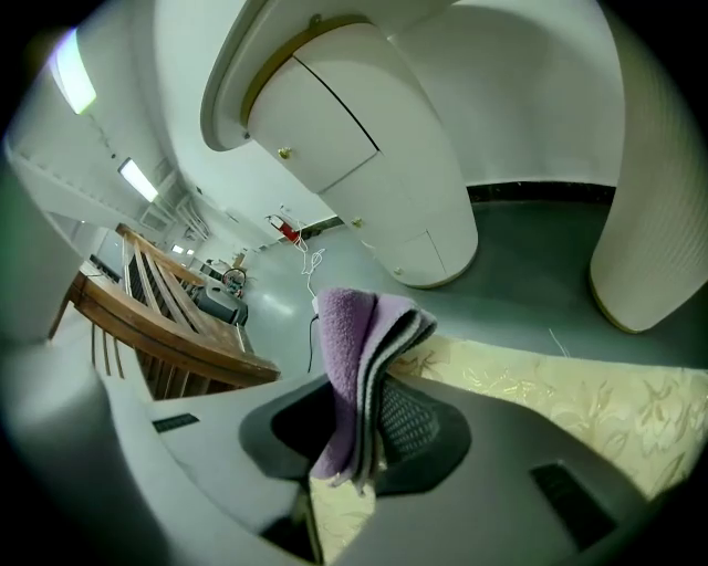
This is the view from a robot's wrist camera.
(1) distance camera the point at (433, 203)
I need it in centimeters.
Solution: 33.3 cm
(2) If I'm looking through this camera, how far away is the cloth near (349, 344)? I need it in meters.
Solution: 0.087 m
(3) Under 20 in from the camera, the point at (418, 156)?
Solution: yes
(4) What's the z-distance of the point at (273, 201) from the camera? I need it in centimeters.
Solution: 152.0 cm
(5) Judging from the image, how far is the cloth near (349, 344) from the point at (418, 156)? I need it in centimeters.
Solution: 35.2 cm
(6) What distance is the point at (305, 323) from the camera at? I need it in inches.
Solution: 39.4 in
